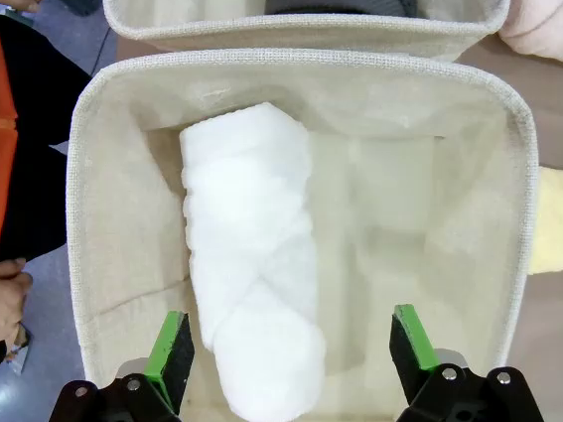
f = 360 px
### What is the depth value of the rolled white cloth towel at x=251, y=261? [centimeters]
22 cm.

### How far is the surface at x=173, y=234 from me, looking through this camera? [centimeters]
25 cm.

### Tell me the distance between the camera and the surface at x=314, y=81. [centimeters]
16 cm.

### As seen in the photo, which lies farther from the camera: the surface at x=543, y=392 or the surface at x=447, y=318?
The surface at x=543, y=392.

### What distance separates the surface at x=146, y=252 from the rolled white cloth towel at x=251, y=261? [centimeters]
7 cm.

